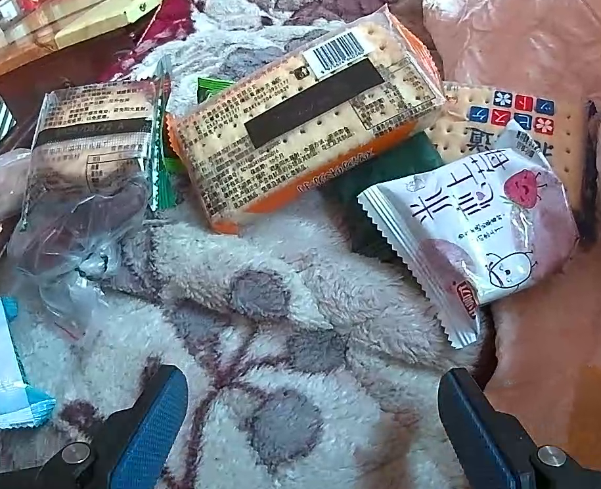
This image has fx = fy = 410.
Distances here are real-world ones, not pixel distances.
the point at (179, 373)–the point at (106, 110) distance ... 10.3 centimetres
range offset the point at (106, 110) behind the point at (179, 373) ... 3.1 centimetres
distance camera to the point at (268, 53) ... 29.6 centimetres
the point at (338, 144) distance from lens ... 15.4 centimetres
lens-to-point at (304, 149) distance ... 15.7 centimetres
the point at (304, 149) to the point at (268, 53) straight line ... 18.2 centimetres
distance from camera to the point at (288, 271) ... 15.1 centimetres
